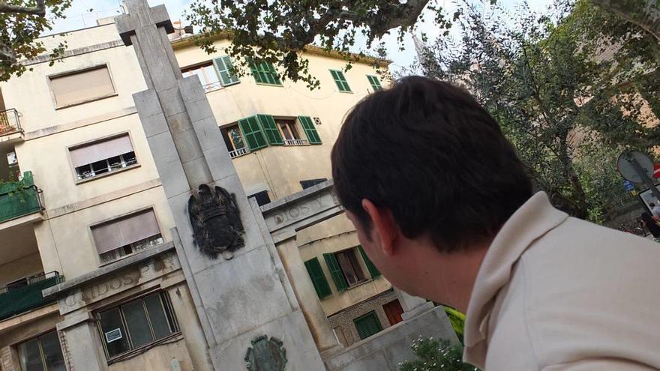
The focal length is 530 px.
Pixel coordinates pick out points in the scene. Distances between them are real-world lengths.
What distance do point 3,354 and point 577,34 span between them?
2048 cm

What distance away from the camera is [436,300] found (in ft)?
4.31

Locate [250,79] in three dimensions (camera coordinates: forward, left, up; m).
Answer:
(21.81, 3.28, 4.37)

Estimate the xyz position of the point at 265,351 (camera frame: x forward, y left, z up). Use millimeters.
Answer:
(10055, 1212, -3133)

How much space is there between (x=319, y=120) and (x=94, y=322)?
14625 mm

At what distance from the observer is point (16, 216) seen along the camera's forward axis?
17.3 m

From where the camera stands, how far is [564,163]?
406 inches

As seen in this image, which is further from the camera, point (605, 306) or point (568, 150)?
point (568, 150)

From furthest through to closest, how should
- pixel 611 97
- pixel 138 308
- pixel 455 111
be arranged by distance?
pixel 611 97 > pixel 138 308 > pixel 455 111

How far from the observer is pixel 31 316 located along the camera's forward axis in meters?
16.0

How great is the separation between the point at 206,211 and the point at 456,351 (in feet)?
18.3

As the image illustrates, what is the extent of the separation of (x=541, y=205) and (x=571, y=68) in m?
12.4

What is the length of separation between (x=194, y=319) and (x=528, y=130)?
25.3 ft

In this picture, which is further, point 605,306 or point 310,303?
point 310,303

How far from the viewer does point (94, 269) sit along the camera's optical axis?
17.1 meters

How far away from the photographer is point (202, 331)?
10695 millimetres

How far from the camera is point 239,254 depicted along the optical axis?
10758 mm

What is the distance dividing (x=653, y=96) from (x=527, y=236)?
2128cm

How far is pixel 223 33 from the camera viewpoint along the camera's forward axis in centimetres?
2183

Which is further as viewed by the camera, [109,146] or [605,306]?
[109,146]

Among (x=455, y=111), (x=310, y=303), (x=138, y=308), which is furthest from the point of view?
(x=138, y=308)

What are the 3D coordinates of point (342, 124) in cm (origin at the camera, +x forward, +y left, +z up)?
(135, -3, 16)

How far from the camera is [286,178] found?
20203mm
